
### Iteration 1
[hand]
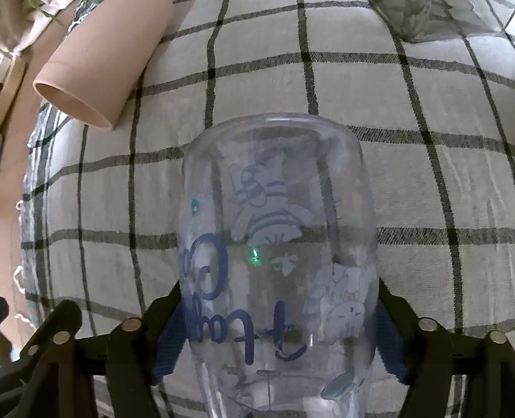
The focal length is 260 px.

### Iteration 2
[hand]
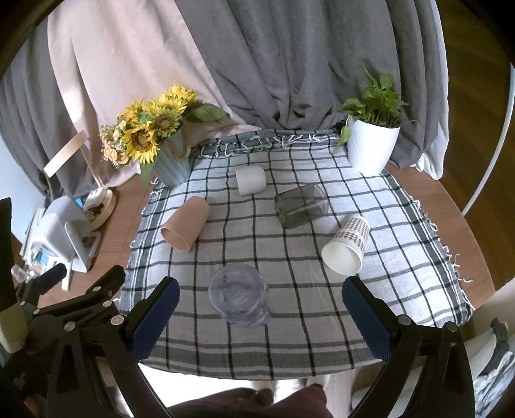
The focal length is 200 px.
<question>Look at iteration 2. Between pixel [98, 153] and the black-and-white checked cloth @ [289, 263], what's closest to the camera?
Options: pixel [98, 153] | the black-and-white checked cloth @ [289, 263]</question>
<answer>the black-and-white checked cloth @ [289, 263]</answer>
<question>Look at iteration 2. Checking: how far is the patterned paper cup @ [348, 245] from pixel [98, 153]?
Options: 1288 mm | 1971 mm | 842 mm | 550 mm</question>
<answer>842 mm</answer>
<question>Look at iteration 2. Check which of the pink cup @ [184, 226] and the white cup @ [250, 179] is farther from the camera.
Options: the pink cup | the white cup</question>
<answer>the white cup</answer>
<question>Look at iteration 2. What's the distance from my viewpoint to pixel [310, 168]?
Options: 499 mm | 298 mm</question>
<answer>499 mm</answer>
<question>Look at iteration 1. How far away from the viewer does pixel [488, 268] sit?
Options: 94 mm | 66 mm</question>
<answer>94 mm</answer>
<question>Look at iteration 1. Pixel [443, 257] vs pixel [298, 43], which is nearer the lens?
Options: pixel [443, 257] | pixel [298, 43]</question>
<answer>pixel [443, 257]</answer>
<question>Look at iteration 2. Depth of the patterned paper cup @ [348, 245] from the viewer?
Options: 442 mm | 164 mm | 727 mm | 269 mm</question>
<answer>269 mm</answer>
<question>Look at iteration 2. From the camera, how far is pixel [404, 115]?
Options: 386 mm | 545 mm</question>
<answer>386 mm</answer>
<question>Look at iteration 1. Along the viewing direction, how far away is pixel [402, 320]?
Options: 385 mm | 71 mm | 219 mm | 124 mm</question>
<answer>71 mm</answer>
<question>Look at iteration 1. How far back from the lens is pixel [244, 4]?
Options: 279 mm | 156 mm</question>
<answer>156 mm</answer>
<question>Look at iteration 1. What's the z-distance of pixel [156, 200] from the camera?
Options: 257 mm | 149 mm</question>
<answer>149 mm</answer>
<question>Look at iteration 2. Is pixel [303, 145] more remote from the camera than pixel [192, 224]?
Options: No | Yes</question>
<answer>Yes</answer>
